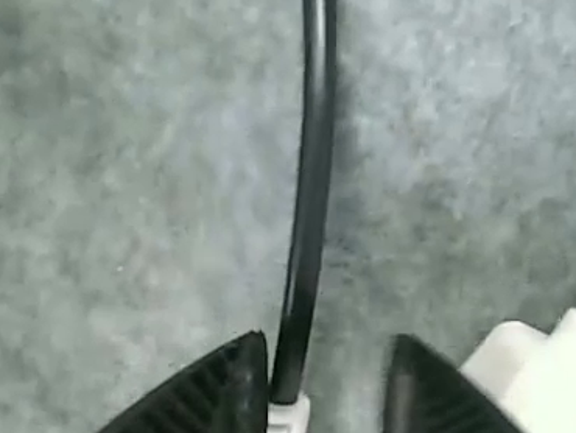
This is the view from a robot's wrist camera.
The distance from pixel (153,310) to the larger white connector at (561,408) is 74mm.
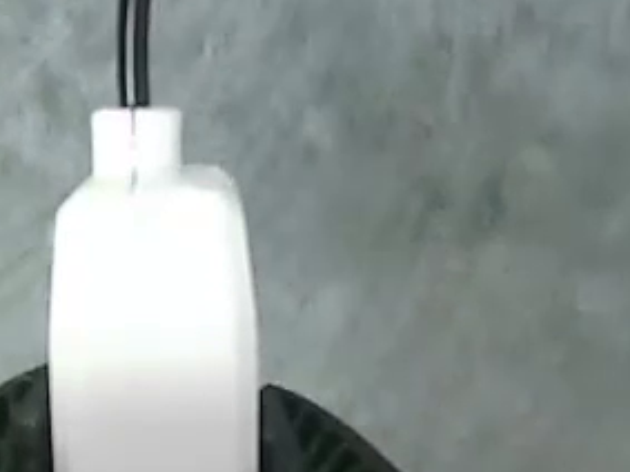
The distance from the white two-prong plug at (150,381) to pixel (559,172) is 122mm.
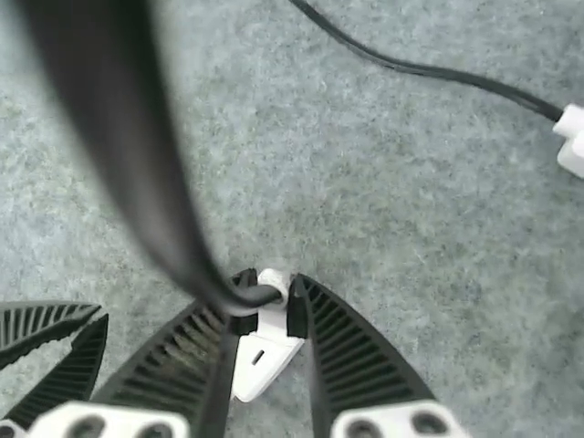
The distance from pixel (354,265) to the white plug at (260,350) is 54mm.
